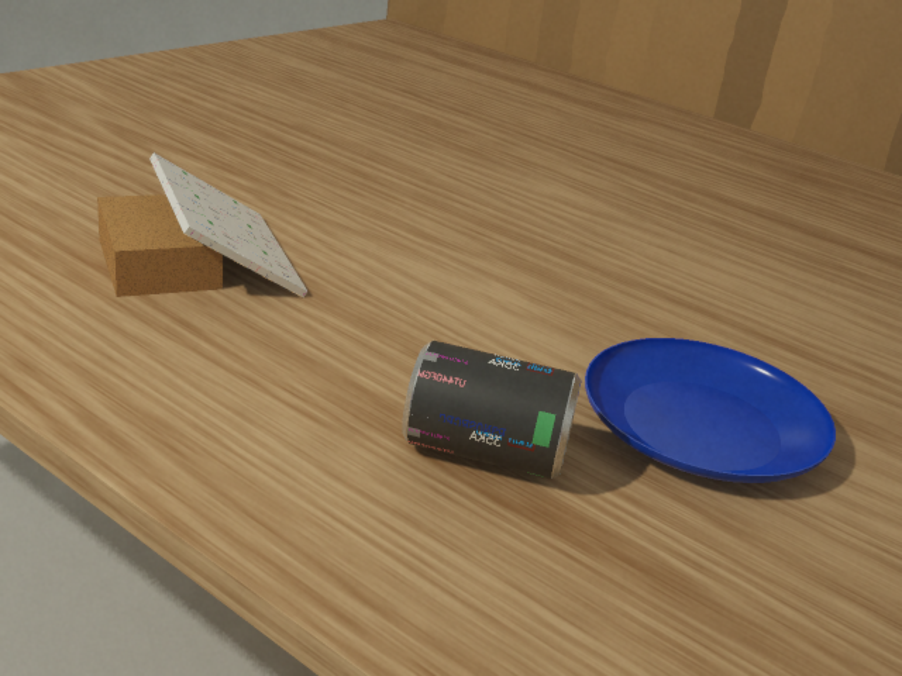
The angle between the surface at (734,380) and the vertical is 69°.
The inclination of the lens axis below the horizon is 29°.
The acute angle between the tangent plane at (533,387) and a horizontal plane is 25°.
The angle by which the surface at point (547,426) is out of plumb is 28°.
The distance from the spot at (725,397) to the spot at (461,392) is 10 inches.
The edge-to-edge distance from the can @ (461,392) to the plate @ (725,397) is 1 inch.
